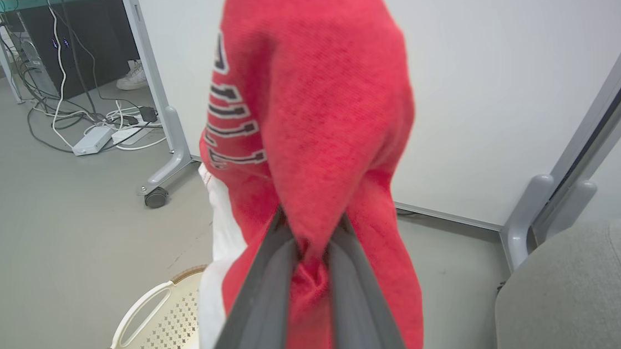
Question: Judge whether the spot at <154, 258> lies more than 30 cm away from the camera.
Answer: yes

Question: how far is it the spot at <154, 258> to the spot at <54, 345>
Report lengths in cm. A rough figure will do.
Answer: 24 cm

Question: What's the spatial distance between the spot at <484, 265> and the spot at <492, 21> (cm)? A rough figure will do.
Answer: 54 cm

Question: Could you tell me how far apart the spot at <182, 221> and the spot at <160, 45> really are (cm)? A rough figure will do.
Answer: 46 cm

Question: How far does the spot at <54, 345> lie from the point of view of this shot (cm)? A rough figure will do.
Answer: 49 cm

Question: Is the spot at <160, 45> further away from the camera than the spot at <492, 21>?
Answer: yes

